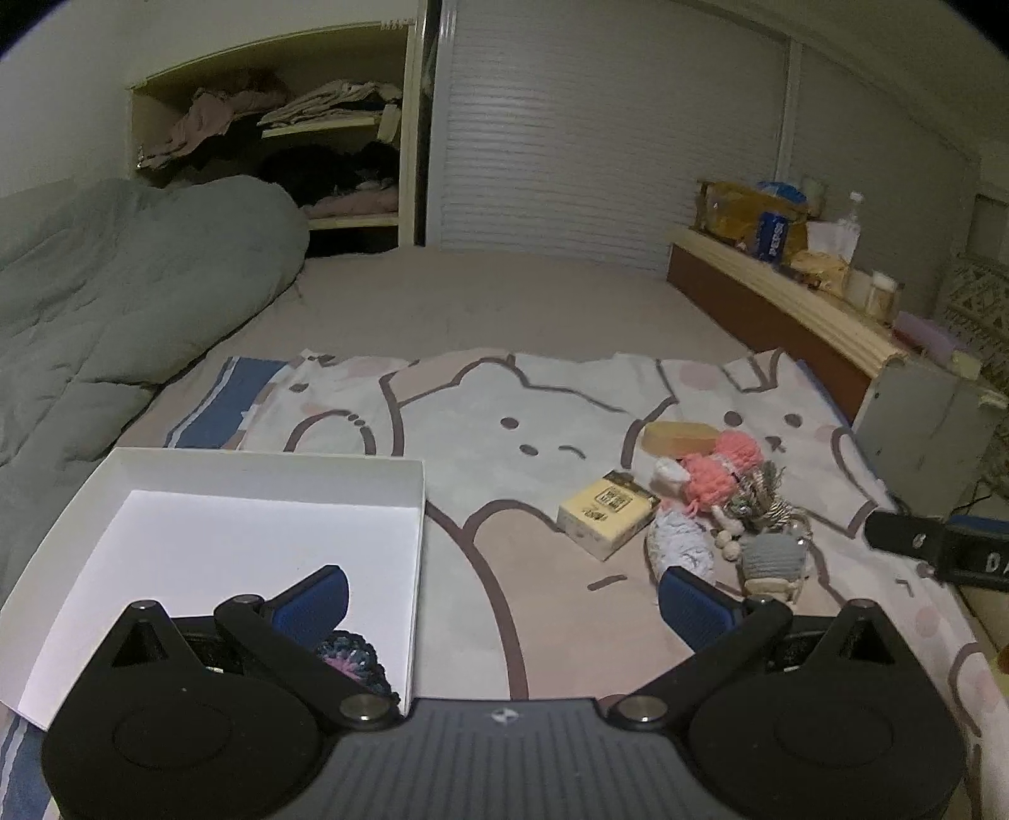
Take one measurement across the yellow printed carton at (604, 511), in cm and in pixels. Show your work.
Physical size ≈ 5.6 cm
Opposite edges: (584, 489), (630, 540)
Size in the image = √((630 - 584)² + (540 - 489)²) = 69 px
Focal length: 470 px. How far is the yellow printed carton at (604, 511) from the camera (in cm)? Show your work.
Depth = focal length · physical size / size in the image = 470 · 5.6 / 69 = 38.1 cm
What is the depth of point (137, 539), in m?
0.32
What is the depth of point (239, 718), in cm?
5.2
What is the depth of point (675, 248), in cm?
101.9
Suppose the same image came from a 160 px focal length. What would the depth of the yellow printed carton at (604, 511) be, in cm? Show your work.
Depth = focal length · physical size / size in the image = 160 · 5.6 / 69 = 13.0 cm
